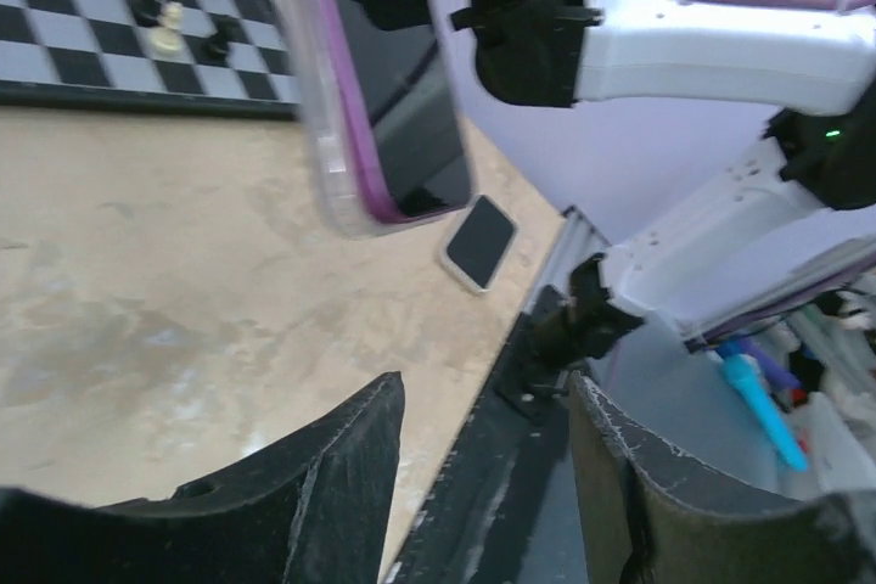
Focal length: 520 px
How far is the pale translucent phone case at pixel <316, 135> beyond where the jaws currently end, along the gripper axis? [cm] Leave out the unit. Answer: 4.0
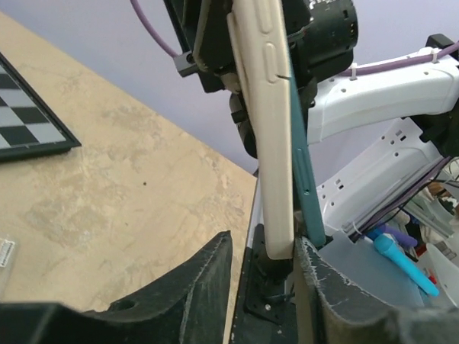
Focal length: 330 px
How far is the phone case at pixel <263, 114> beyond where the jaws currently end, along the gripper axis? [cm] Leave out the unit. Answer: 1.6
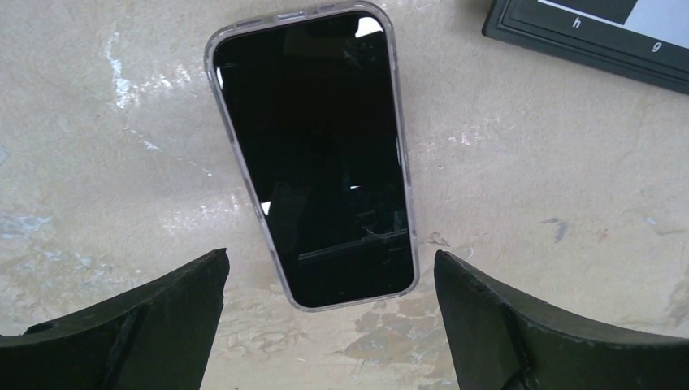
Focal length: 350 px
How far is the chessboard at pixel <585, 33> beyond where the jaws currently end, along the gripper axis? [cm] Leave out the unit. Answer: 5.0
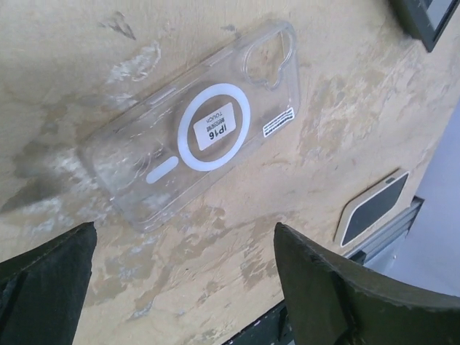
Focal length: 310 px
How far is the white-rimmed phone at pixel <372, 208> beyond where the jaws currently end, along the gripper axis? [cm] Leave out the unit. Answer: 17.6
